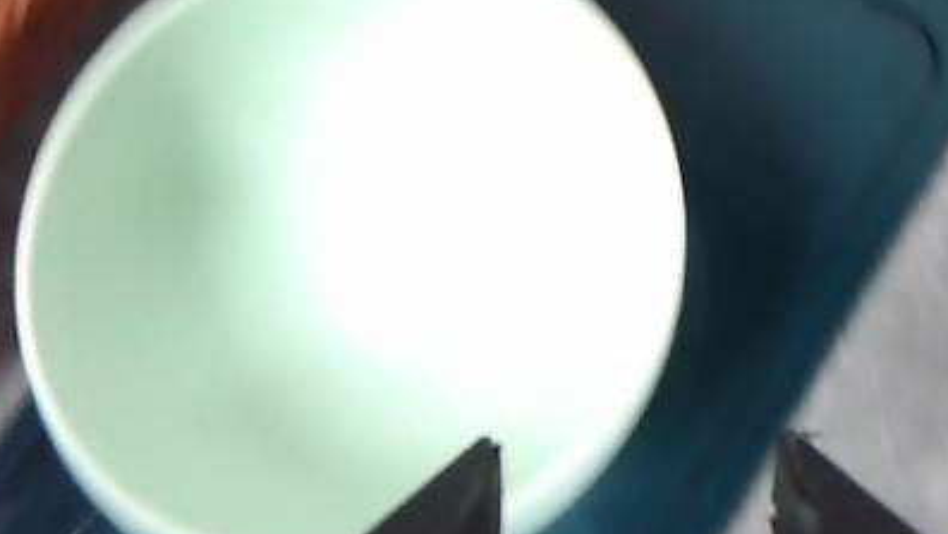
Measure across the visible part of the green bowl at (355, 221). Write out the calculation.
True size ≈ 13.2 cm
Opposite edges: (17, 319), (677, 177)
Size in the image = √((677 − 17)² + (319 − 177)²) = 675 px
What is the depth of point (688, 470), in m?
0.253
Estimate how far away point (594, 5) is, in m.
0.280
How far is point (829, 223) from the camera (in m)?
0.261
